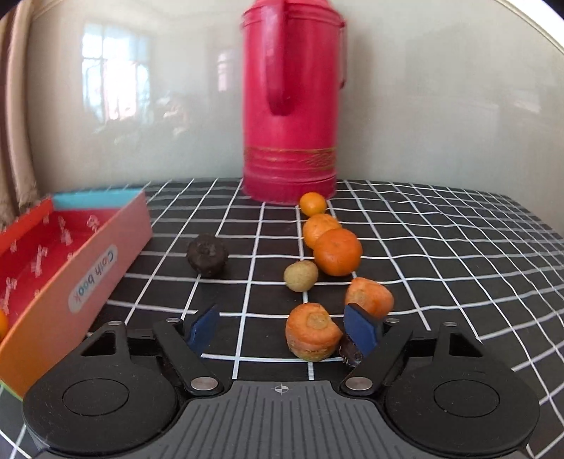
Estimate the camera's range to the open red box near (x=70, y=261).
13.8 cm
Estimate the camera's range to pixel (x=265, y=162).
34.0 cm
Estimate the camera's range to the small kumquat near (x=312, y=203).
31.2 cm
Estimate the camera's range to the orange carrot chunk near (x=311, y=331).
14.7 cm
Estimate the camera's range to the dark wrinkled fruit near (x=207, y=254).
21.8 cm
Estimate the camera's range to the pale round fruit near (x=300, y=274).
19.9 cm
